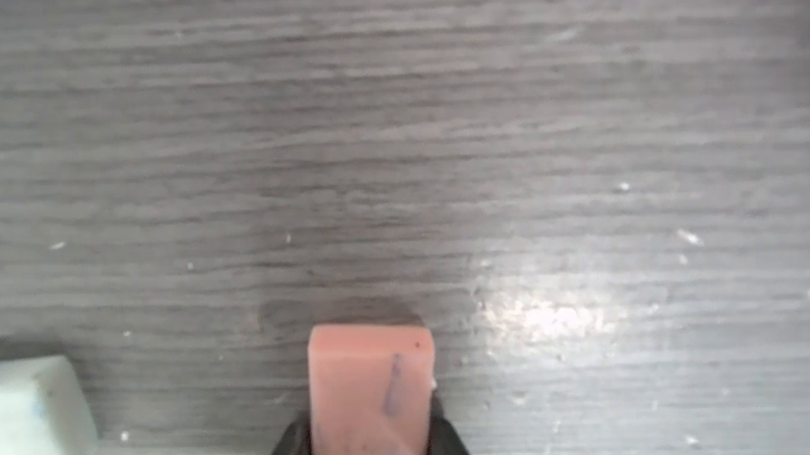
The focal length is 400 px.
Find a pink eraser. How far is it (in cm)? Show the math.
Pixel: (369, 365)
Endpoints: (311, 426), (428, 428)
Size in the image = sqrt((428 - 311)^2 + (428 - 426)^2) = 117 px
Actual size ≈ 2.4 cm
Distance = focal length * actual size / size in the image = 400 * 2.4 / 117 = 8.2 cm
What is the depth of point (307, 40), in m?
0.068
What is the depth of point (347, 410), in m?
0.080
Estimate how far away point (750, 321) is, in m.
0.084
